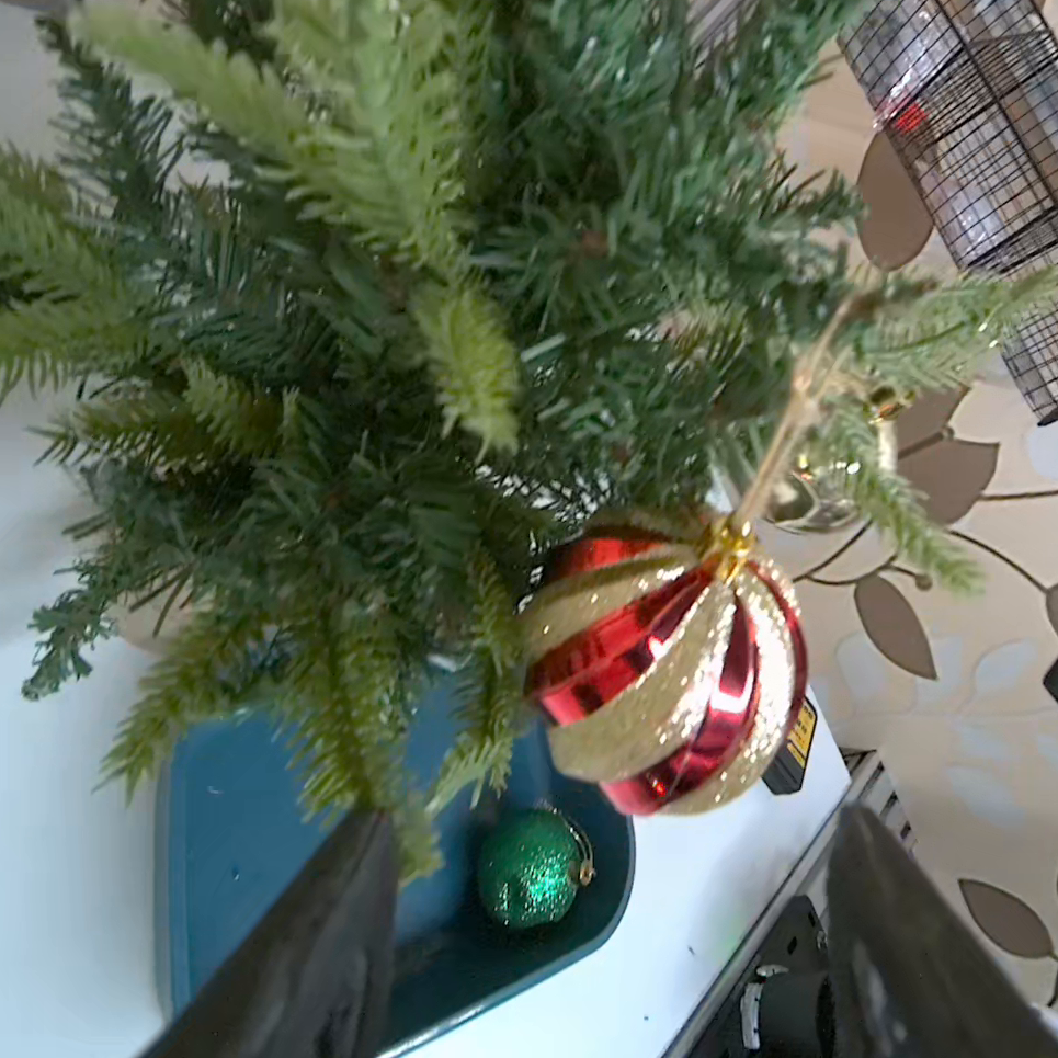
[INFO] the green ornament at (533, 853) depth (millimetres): 398
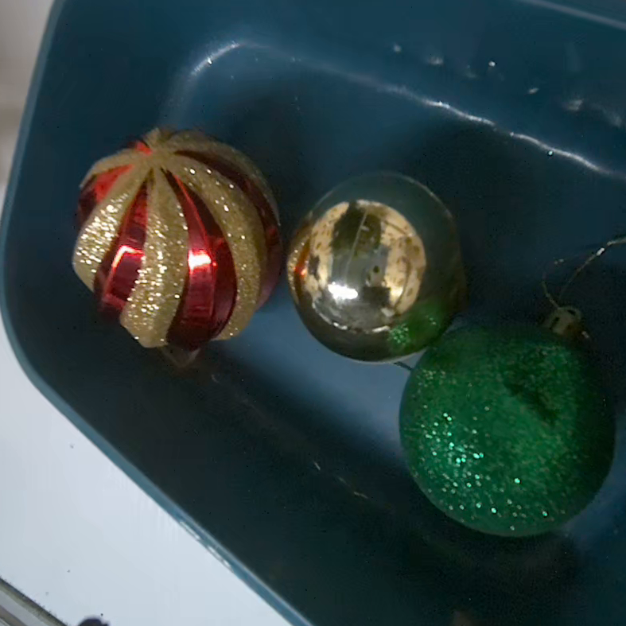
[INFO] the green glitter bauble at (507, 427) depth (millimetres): 142
